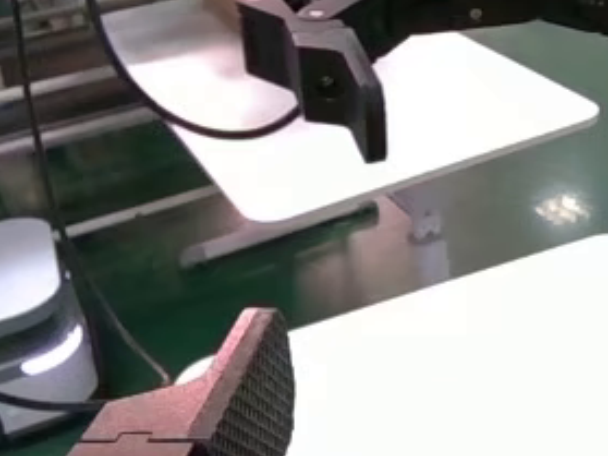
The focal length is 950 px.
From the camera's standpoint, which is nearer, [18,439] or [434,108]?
[434,108]

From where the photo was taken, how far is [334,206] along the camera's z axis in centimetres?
132.1

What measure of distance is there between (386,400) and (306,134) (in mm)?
662

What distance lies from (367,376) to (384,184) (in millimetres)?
425

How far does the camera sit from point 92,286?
2412 millimetres

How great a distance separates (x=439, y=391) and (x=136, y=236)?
1.786 metres

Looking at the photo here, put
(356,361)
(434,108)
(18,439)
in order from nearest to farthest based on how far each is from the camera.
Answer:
(356,361), (434,108), (18,439)

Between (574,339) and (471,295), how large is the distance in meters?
0.145

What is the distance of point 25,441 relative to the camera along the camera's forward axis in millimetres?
2010

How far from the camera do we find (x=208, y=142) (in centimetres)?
151.2

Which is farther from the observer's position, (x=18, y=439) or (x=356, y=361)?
(x=18, y=439)

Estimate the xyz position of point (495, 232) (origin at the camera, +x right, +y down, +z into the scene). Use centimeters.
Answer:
(50.1, 1.0, 245.1)

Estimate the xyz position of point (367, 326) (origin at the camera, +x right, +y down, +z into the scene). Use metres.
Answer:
(0.072, 0.108, 1.057)

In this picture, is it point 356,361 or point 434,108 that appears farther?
point 434,108

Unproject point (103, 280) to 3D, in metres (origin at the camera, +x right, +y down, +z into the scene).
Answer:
(-0.465, 0.131, 2.465)

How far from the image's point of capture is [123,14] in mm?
2216

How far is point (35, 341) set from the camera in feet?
6.424

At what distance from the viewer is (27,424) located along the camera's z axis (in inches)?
78.56

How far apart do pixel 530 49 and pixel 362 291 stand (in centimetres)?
163.7

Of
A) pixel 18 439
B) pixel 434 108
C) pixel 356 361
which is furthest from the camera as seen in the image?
pixel 18 439

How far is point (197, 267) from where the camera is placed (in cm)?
246.0

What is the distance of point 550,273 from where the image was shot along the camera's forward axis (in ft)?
3.530

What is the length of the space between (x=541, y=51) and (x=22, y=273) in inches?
85.33
